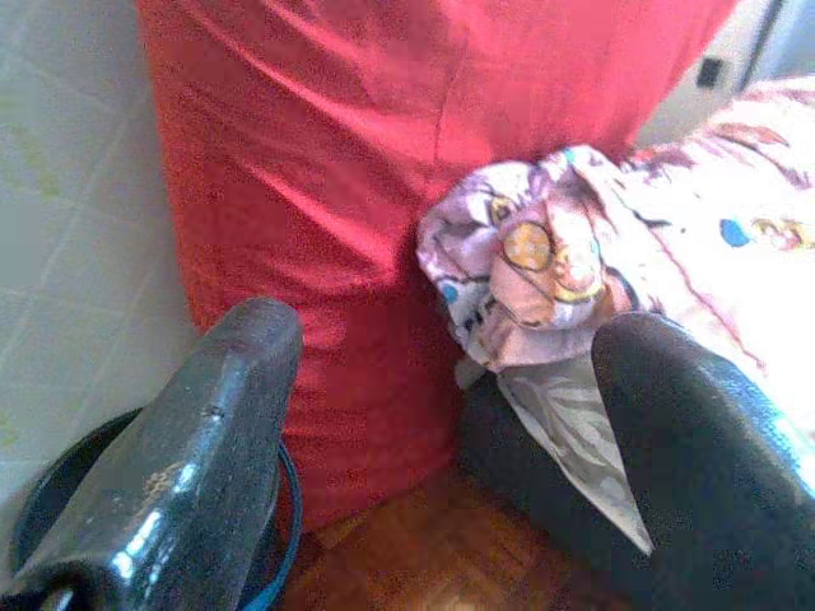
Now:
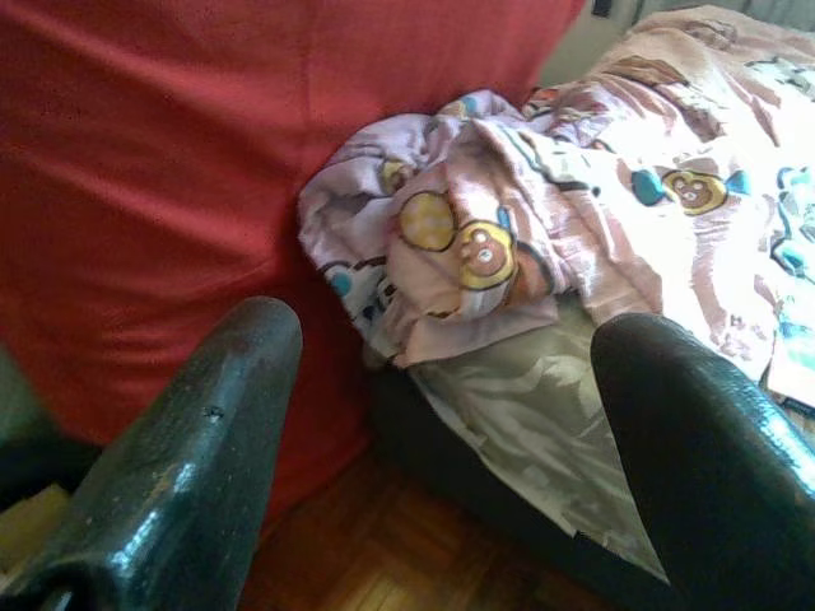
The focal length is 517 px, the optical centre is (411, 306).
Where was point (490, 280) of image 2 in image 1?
[580, 296]
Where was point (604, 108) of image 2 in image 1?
[700, 165]
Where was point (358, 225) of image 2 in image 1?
[467, 248]
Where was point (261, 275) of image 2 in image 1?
[383, 282]
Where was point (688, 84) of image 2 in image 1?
[790, 146]
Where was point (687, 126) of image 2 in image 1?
[784, 182]
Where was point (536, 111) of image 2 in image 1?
[633, 168]
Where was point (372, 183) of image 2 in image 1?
[481, 214]
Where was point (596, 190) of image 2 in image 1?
[684, 230]
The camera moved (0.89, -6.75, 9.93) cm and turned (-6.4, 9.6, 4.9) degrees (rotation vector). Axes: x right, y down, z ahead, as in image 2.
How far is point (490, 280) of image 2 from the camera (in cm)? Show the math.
Same point in image 1: (580, 296)
Lens distortion: small
With the camera's turn undone = (580, 296) rotated by (6.4, -9.6, -4.9) degrees = (486, 229)
Disparity in y = 229 − 280 = -51 px
Pixels from centre = 229 − 306 = -77 px
Depth = (focal length × move down − pixels from centre × move ahead) / disparity = (517 × (-6.75) − (-77) × 9.93) / (-51) = (-3489.75 − (-764.61)) / (-51) = -2725.14 / (-51) = 53.4 cm
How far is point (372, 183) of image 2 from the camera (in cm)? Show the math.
Same point in image 1: (481, 214)
Lens distortion: small
With the camera's turn undone = (481, 214) rotated by (6.4, -9.6, -4.9) degrees = (384, 152)
Disparity in y = 152 − 183 = -31 px
Pixels from centre = 152 − 306 = -154 px
Depth = (focal length × move down − pixels from centre × move ahead) / disparity = (517 × (-6.75) − (-154) × 9.93) / (-31) = (-3489.75 − (-1529.22)) / (-31) = -1960.53 / (-31) = 63.2 cm
